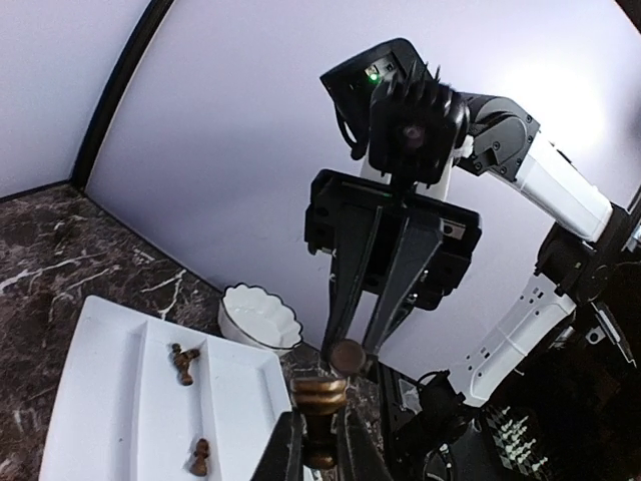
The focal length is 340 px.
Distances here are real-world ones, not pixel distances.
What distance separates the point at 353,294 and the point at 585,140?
66.1cm

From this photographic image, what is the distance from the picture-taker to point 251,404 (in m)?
0.40

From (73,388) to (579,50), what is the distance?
0.93 metres

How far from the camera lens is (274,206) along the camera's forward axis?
60.0cm

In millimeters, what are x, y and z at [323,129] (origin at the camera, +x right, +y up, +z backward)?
(19, 187, -554)

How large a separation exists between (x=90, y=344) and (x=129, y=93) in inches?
18.92

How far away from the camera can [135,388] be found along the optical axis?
0.31 m

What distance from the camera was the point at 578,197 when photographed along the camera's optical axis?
0.28 meters

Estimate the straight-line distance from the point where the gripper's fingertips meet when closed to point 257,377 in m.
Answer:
0.38

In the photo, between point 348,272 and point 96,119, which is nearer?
point 348,272

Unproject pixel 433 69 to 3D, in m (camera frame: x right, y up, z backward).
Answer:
(0.204, 0.289, -0.504)

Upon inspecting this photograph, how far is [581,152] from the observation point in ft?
1.68

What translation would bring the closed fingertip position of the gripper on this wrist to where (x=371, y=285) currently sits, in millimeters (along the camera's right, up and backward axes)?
(25, 34, -67)

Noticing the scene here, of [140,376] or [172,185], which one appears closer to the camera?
[140,376]

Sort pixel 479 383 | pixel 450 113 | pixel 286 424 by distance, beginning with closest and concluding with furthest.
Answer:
1. pixel 286 424
2. pixel 450 113
3. pixel 479 383

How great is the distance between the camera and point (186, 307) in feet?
1.60

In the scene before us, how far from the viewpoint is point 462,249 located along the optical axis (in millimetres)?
182

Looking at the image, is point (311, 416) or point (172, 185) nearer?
point (311, 416)

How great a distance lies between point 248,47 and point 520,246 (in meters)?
0.62

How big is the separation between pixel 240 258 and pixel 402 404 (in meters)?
0.41

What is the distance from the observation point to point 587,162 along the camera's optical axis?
0.51 meters

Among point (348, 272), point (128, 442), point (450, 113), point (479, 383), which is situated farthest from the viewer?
point (479, 383)

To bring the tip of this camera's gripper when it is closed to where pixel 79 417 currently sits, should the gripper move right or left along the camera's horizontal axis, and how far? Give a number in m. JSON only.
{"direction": "left", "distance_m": 0.221}

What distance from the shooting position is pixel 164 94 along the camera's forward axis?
21.97 inches

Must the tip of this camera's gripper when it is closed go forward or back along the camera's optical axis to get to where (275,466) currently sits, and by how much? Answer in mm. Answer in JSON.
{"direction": "back", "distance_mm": 30}

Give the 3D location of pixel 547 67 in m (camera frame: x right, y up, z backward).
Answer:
(0.433, 0.320, -0.473)

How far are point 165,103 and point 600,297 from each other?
96.2 cm
